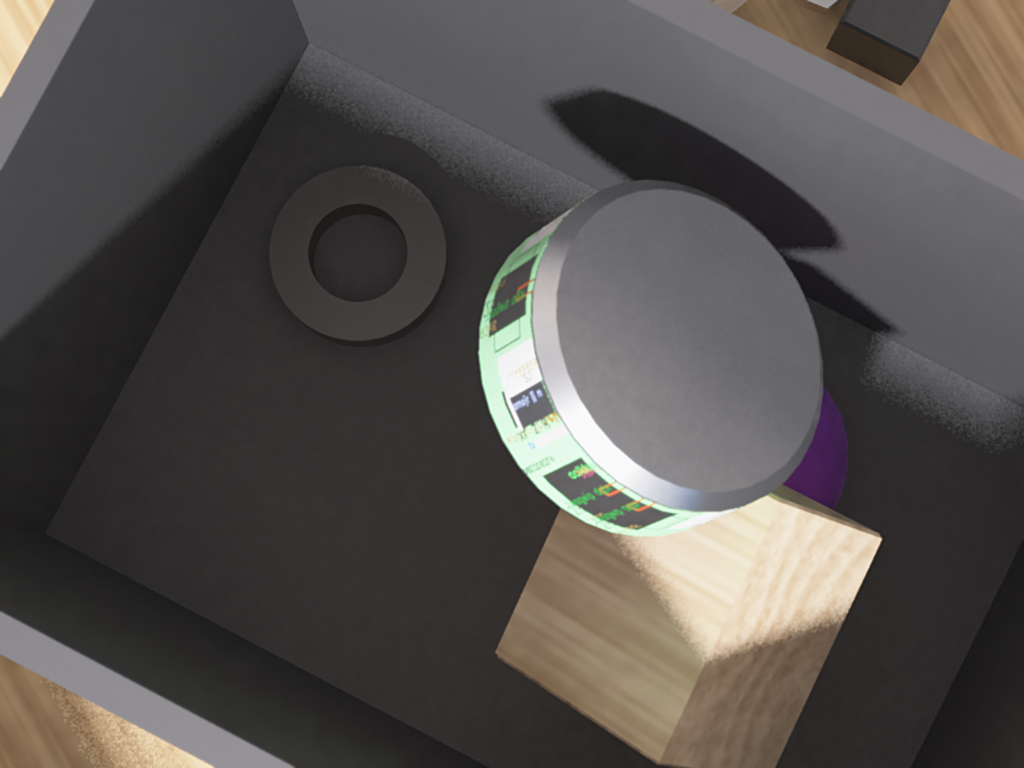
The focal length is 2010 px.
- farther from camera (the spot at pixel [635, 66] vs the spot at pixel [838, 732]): The spot at pixel [838, 732].
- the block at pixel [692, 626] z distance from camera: 0.519 m.
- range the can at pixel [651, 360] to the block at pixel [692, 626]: 0.080 m.
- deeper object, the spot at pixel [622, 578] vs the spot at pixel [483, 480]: The spot at pixel [483, 480].
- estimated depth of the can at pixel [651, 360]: 0.479 m.
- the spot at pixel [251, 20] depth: 0.586 m.
